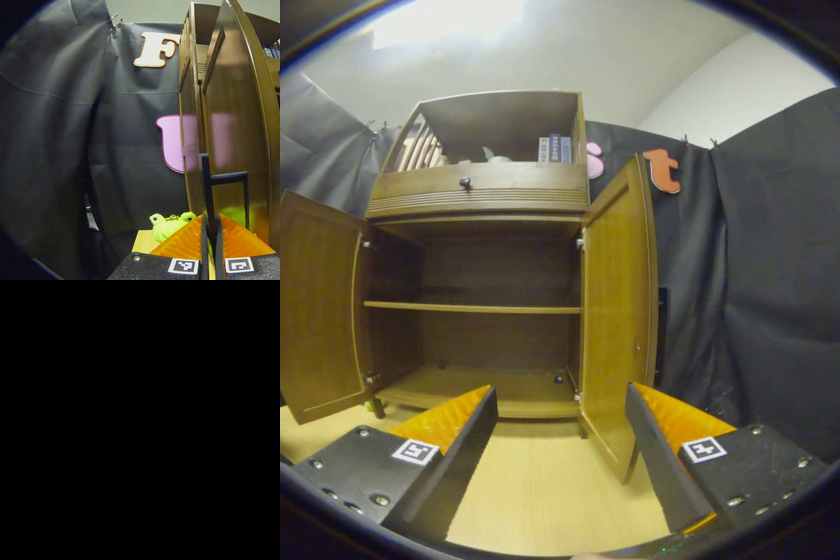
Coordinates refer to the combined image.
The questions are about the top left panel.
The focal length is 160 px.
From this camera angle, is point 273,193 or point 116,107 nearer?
point 273,193

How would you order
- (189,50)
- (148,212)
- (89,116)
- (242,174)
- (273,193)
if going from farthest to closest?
(148,212)
(89,116)
(189,50)
(242,174)
(273,193)

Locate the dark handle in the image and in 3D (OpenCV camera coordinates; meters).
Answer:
(230, 177), at (0.070, 0.035, 0.109)

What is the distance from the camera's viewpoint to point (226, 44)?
0.491 ft

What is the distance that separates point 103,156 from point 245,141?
58.2 cm

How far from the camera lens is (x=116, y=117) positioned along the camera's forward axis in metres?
0.74

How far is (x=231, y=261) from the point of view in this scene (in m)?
0.05

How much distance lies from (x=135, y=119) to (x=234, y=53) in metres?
0.62

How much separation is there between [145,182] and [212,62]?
622mm

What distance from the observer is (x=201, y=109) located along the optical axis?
333mm

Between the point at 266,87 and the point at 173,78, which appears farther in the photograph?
the point at 173,78

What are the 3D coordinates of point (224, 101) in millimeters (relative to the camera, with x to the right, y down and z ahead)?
(106, -60, 181)

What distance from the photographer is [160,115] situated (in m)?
0.74

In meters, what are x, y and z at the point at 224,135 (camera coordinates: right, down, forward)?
(0.111, -0.007, 0.190)

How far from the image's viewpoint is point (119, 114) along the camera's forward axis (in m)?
0.74

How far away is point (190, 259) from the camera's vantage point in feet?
0.20

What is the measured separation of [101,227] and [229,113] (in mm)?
658

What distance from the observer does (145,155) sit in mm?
726
